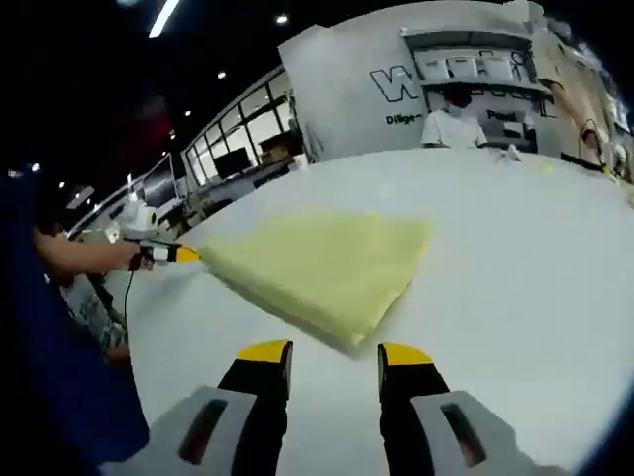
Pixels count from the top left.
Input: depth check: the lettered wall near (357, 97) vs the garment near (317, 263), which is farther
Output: The lettered wall
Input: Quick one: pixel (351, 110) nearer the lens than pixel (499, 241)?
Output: No
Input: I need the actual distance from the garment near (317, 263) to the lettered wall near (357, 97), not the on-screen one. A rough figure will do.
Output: About 280 cm
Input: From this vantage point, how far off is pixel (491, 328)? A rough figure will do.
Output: About 13 cm
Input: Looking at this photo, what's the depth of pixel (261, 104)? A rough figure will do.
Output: About 347 cm
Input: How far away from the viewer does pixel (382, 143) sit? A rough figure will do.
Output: About 247 cm
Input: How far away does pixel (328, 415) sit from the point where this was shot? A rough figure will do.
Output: About 12 cm
